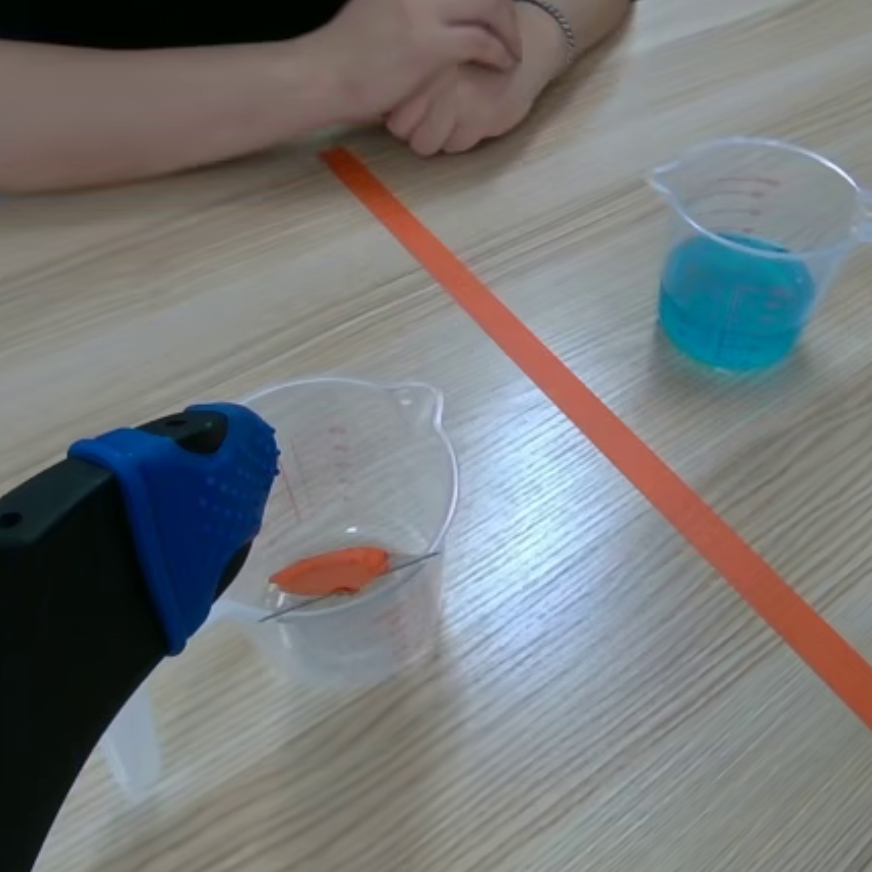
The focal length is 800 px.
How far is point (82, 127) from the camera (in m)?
0.442
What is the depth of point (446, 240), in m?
0.471
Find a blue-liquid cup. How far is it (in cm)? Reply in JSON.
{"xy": [769, 216], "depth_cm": 41.9}
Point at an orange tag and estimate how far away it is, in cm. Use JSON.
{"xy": [340, 572], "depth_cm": 32.7}
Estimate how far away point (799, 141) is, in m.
0.555
